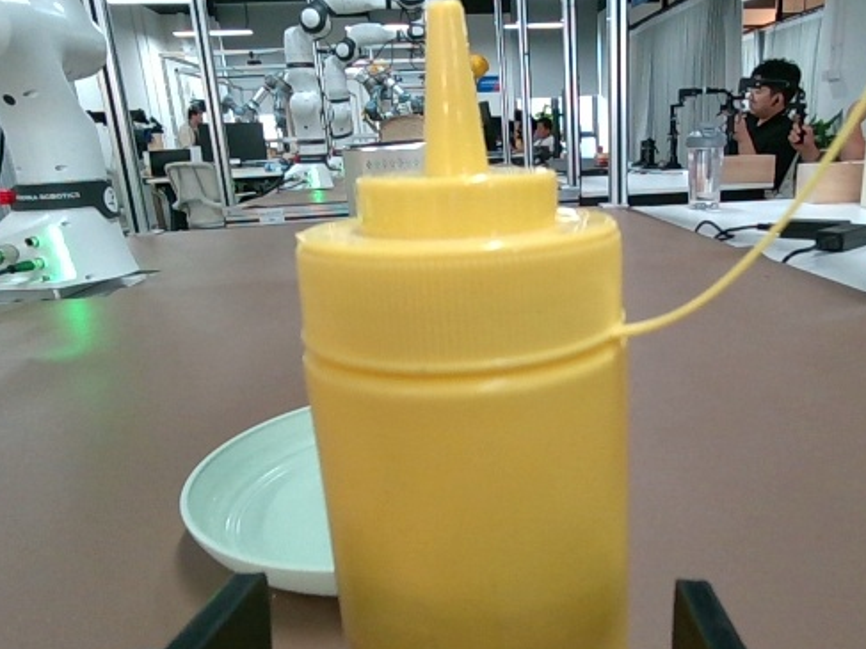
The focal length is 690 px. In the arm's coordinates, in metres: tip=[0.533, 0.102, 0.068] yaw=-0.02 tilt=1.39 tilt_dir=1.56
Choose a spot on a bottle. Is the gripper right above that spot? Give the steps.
Bottle: at (461, 306)
Where the gripper would land: (478, 594)
Offset right in the image ≈ 0.005 m (as if seen from straight overhead; perspective puts the point's pixel left of the landing spot)
Offset up in the image ≈ -0.037 m (as if seen from straight overhead; perspective puts the point's pixel above the landing spot)
Image right, in the arm's axes = (cos(yaw), sin(yaw)) = (cos(-0.02), sin(-0.02)) = (1.000, -0.020)
Image up, in the arm's axes = (-sin(yaw), cos(yaw)) = (0.020, 1.000)
Move = offset right × image right + offset up × image up = 0.005 × (1.000, -0.020) + (-0.037) × (0.020, 1.000) = (0.004, -0.037) m
Target = tip + move = (0.533, 0.102) + (0.004, -0.037) = (0.537, 0.065) m
Length of the move = √(0.004² + (-0.037)²) = 0.037 m
Lined up (within 0.02 m)? 0.037 ≥ 0.02, so no
